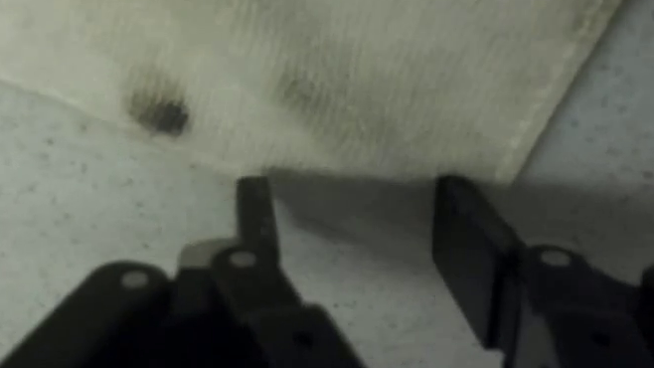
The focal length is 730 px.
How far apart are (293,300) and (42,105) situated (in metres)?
0.09

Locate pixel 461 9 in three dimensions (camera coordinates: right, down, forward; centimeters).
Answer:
(2.5, -3.4, 14.3)

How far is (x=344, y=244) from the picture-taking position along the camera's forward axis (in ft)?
0.63

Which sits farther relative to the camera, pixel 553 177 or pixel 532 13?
pixel 553 177

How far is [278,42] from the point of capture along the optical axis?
0.15 meters

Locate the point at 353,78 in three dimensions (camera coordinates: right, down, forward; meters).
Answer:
(0.005, -0.023, 0.157)

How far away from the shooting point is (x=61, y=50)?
0.16 meters

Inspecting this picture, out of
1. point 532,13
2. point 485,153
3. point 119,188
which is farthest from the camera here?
point 119,188

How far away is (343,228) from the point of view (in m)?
0.19

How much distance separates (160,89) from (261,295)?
67 millimetres

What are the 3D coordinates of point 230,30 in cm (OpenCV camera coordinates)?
(-2.0, -3.3, 15.2)

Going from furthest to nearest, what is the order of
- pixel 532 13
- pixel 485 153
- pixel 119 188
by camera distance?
pixel 119 188 → pixel 485 153 → pixel 532 13

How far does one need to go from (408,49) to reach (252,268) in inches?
2.24

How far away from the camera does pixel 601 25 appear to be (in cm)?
14.3

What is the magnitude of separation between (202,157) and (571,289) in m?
0.09

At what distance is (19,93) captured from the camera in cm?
17.0

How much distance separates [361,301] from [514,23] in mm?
92

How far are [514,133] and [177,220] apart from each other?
0.289ft

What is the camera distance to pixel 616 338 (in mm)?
105

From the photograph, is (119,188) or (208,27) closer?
(208,27)

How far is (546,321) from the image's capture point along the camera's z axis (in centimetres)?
10.9

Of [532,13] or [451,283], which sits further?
[451,283]

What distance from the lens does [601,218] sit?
0.575 feet
